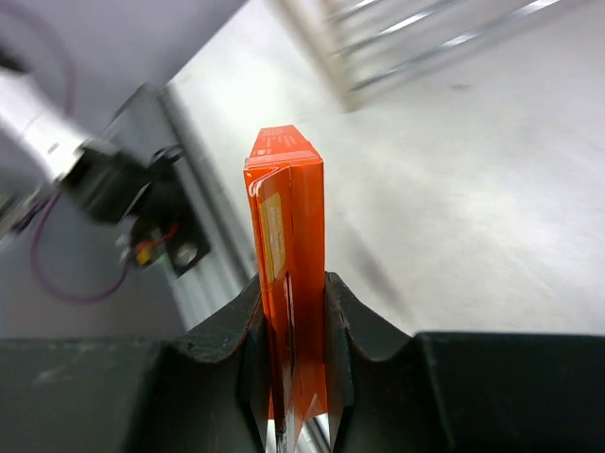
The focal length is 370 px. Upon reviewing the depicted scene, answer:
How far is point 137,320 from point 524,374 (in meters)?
0.550

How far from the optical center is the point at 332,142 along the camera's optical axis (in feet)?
1.459

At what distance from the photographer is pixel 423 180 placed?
1.231 feet

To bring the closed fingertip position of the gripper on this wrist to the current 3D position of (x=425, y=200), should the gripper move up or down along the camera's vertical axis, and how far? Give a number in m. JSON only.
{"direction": "up", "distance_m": 0.043}

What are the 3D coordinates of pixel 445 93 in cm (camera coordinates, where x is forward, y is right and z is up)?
(39.3, 15.4, 14.0)

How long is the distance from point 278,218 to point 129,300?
501 millimetres

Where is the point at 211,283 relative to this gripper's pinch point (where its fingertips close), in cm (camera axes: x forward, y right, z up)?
(31.6, -10.9, -5.4)

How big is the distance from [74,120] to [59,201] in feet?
0.519

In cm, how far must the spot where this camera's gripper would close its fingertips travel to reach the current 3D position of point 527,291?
24.7

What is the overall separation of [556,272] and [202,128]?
0.487 metres

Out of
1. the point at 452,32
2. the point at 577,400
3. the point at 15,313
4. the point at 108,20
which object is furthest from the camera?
the point at 15,313

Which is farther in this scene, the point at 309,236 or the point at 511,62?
the point at 511,62

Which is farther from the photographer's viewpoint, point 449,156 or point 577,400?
point 449,156

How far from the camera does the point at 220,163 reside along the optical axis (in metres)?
0.527

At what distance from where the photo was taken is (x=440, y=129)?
384 mm

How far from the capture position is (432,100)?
1.307 ft

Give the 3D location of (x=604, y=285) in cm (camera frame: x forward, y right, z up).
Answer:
(28.0, 23.2, -4.6)

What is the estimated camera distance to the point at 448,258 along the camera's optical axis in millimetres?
341

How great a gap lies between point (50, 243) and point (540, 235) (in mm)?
753

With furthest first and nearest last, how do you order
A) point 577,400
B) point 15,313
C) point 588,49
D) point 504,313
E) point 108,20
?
point 15,313, point 108,20, point 588,49, point 504,313, point 577,400

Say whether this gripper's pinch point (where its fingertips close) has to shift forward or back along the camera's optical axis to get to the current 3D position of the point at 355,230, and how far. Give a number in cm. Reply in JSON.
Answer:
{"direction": "forward", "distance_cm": 24.5}

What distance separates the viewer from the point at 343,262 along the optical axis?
389 millimetres

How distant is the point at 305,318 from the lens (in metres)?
0.122

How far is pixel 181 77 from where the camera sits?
25.22 inches

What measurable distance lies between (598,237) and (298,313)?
293 millimetres

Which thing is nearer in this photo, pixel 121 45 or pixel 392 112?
pixel 392 112

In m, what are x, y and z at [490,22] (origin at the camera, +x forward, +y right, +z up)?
(0.392, 0.202, 0.217)
